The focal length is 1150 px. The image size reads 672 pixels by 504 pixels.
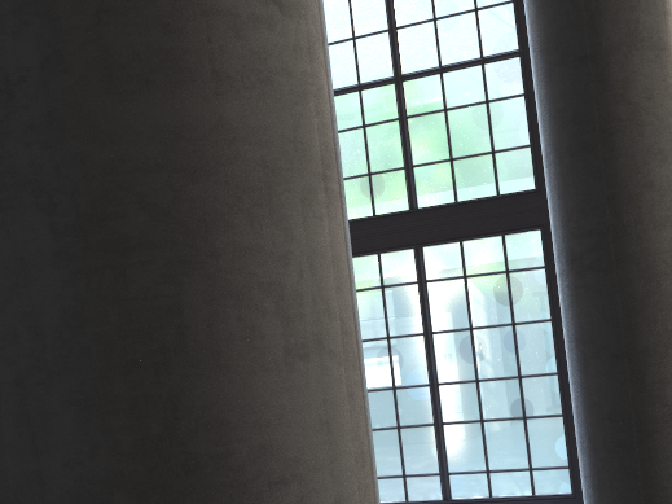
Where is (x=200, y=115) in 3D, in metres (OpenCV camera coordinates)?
(-0.14, -0.14, 1.20)

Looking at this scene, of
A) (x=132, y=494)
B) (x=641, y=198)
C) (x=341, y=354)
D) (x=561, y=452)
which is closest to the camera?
(x=132, y=494)

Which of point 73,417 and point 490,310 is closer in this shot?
point 73,417

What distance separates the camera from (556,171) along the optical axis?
415 centimetres

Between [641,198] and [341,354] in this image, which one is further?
[641,198]

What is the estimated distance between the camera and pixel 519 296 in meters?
9.10

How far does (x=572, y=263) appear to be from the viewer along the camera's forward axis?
409 centimetres

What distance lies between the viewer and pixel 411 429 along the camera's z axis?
9.46 meters

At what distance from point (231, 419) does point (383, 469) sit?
856cm

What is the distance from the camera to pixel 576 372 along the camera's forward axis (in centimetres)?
411

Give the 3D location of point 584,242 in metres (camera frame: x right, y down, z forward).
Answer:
(0.88, -0.03, 4.04)

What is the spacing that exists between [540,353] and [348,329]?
25.8ft

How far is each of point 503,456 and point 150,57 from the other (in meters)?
8.27

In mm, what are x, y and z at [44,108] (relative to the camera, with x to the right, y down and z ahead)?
(-295, -145, 1174)

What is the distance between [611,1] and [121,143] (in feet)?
10.4

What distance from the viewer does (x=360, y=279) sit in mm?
9690

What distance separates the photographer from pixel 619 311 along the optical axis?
13.0 ft

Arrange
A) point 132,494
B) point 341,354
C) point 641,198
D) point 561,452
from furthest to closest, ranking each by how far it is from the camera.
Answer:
point 561,452 → point 641,198 → point 341,354 → point 132,494

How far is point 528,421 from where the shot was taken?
9.03m

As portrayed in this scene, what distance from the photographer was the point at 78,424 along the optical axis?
1.15 metres

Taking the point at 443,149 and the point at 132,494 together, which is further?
the point at 443,149

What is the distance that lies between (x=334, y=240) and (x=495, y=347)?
7.98m

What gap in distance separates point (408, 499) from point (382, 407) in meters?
0.79
